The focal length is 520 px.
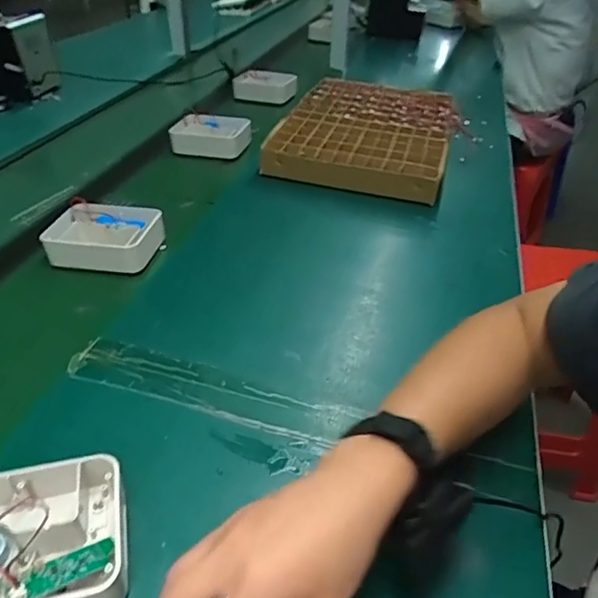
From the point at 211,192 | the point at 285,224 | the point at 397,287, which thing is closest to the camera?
the point at 397,287

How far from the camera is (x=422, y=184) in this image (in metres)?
0.763

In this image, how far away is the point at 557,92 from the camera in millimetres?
1433

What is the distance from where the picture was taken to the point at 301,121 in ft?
3.003

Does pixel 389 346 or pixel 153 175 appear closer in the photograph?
pixel 389 346

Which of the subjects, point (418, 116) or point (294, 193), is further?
point (418, 116)

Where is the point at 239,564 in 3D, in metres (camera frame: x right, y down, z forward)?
(-0.032, 0.141, 0.276)

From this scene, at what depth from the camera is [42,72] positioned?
109.5cm

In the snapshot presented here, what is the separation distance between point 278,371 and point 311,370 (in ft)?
0.106

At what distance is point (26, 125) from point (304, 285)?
28.66 inches

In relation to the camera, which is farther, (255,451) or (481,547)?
(255,451)

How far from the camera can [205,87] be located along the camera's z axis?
4.496 feet

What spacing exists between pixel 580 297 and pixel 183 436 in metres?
0.334

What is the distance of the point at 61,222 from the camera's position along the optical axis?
0.676m

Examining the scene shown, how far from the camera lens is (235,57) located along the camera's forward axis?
1.406m

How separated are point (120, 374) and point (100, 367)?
0.92 inches

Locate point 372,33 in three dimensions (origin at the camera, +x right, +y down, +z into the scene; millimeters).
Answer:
(244, -884, 1726)

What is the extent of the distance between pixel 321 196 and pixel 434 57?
1.195m

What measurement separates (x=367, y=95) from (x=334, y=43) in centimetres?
40.6

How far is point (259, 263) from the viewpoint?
27.16 inches

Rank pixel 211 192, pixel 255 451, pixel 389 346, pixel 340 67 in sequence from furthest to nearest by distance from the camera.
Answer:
pixel 340 67, pixel 211 192, pixel 389 346, pixel 255 451

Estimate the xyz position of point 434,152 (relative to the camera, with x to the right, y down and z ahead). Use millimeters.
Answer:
(218, -237, 834)

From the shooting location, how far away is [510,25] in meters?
1.354
